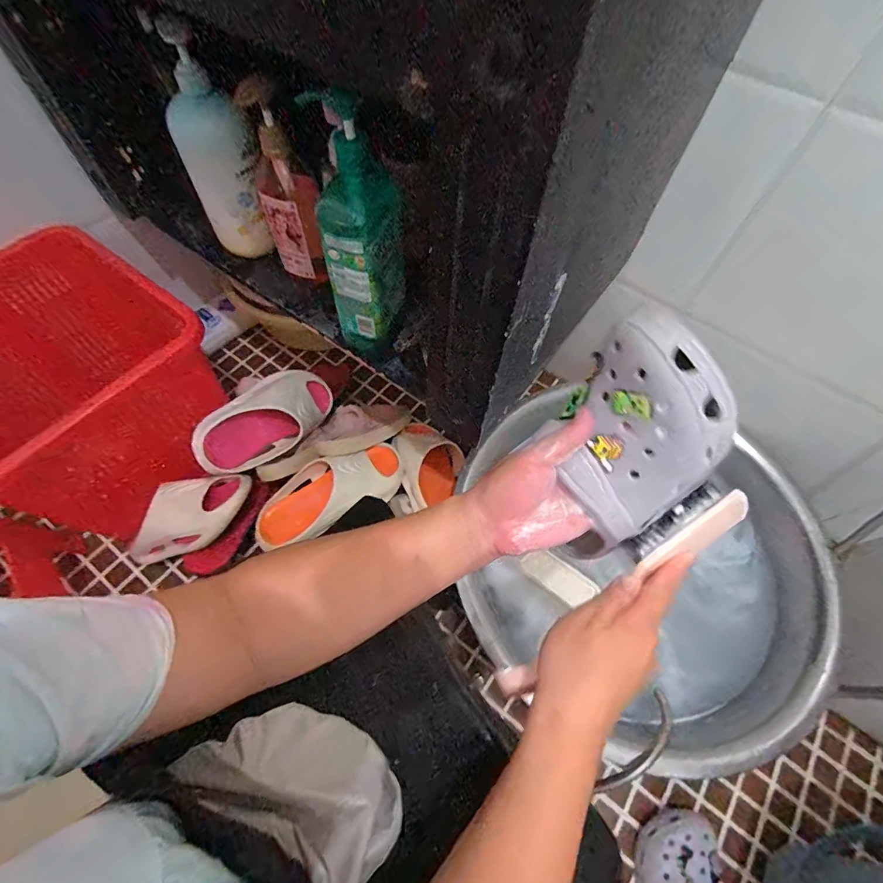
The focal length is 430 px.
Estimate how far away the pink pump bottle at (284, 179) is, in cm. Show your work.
Opposite edges: (258, 75), (309, 281)
Physical size ≈ 26.3 cm
Apparent size = √((309 − 258)² + (281 − 75)²) = 212 px
Depth = focal length × physical size ÷ apparent size = 430 × 26.3 ÷ 212 = 53.3 cm
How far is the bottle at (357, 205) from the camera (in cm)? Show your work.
Opposite edges: (334, 89), (379, 348)
Physical size ≈ 28.8 cm
Apparent size = √((379 − 334)² + (348 − 89)²) = 263 px
Depth = focal length × physical size ÷ apparent size = 430 × 28.8 ÷ 263 = 47.1 cm
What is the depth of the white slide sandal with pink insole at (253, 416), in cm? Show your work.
Opposite edges: (200, 466), (324, 380)
Physical size ≈ 26.3 cm
Apparent size = √((324 − 200)² + (466 − 380)²) = 151 px
Depth = focal length × physical size ÷ apparent size = 430 × 26.3 ÷ 151 = 74.9 cm
